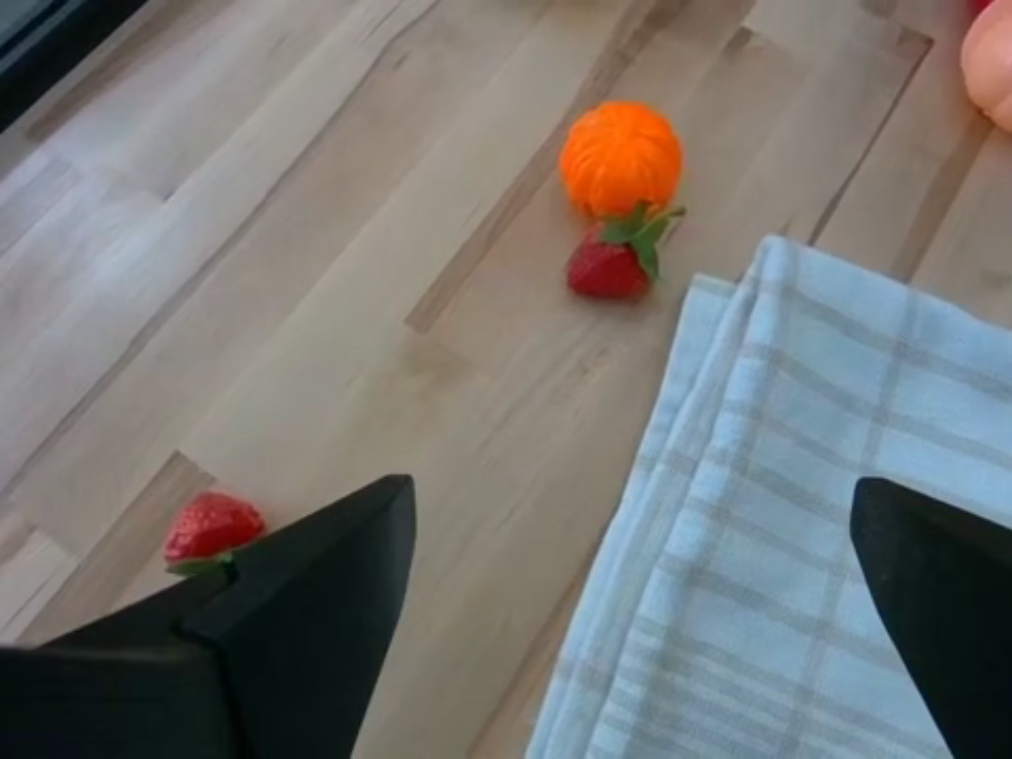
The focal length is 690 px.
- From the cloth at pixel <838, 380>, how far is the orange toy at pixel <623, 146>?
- Approximately 12.7 cm.
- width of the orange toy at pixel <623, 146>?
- Approximately 4.9 cm.
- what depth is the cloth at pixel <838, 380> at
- Approximately 24.8 cm.
